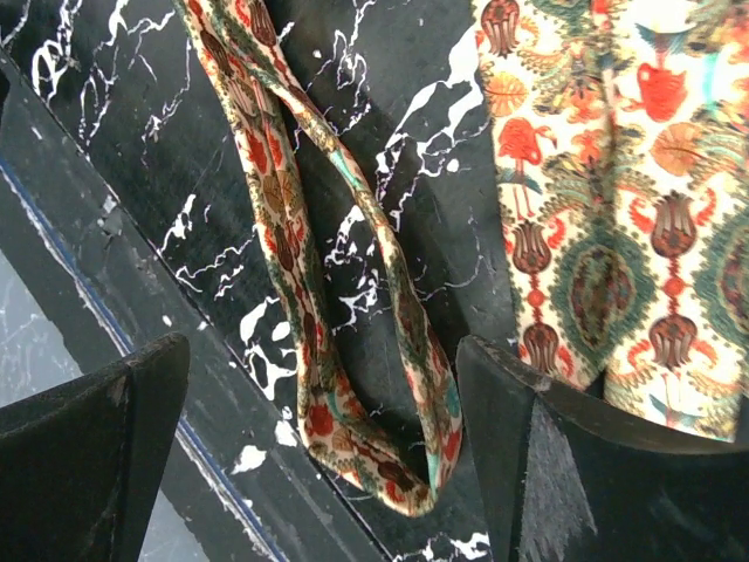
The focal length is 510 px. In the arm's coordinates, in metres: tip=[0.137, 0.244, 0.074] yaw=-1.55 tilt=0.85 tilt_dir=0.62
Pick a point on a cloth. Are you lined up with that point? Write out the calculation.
Cloth: at (654, 269)
Going straight down, the gripper lands at: (390, 313)
Error right in the image ≈ 0.082 m
Error up in the image ≈ 0.023 m
Image right, in the arm's axes = (cos(yaw), sin(yaw)) = (cos(-1.55), sin(-1.55)) = (0.021, -1.000)
Image up, in the arm's axes = (-sin(yaw), cos(yaw)) = (1.000, 0.021)
Move = error right × image right + error up × image up = 0.082 × (0.021, -1.000) + 0.023 × (1.000, 0.021) = (0.025, -0.082) m
New position = tip + move = (0.137, 0.244) + (0.025, -0.082) = (0.162, 0.162) m
Length of the move = √(0.025² + (-0.082)²) = 0.086 m
Lined up (within 0.02 m)? 0.086 ≥ 0.02, so no
